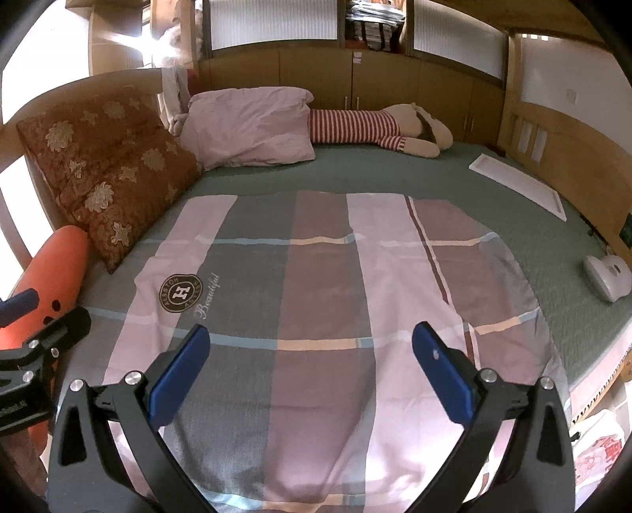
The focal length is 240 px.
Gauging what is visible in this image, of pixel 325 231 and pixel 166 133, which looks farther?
pixel 166 133

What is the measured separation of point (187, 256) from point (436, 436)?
478 mm

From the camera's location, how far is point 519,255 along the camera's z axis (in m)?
0.41

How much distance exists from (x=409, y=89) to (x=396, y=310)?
1291 mm

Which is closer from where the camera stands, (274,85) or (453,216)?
(453,216)

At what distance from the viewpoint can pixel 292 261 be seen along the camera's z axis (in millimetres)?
406

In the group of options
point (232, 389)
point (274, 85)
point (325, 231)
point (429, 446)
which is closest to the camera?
point (429, 446)

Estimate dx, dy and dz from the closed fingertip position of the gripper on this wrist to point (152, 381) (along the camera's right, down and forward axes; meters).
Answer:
(-0.056, 0.006, -0.067)

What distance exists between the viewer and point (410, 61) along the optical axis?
92.0 cm

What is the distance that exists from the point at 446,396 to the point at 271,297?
0.30 meters

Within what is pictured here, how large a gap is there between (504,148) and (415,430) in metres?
1.74

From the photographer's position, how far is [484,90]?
95.1 cm

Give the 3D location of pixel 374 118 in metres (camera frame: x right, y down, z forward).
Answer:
(0.258, -0.586, 0.883)

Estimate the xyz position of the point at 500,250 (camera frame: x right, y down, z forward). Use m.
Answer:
(0.389, -0.014, 0.396)

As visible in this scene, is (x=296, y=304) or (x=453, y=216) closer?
(x=296, y=304)

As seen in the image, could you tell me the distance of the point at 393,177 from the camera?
2.207 feet

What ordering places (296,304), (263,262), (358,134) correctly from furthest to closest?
(358,134)
(263,262)
(296,304)

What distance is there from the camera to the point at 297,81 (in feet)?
3.37

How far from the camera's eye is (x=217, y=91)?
2.558 ft

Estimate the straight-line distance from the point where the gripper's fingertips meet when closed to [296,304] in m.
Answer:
0.21

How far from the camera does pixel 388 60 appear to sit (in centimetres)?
93.2

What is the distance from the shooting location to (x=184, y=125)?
69.3 centimetres

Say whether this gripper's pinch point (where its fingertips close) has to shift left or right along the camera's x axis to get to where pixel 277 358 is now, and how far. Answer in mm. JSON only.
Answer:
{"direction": "left", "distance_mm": 44}

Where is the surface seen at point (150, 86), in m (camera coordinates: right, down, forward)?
(-0.632, -0.666, 0.607)

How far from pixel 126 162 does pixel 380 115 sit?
3.127 ft

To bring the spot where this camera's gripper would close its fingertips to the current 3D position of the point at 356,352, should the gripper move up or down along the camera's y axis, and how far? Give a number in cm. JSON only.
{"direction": "down", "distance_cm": 8.2}

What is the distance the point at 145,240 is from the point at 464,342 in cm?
63.2
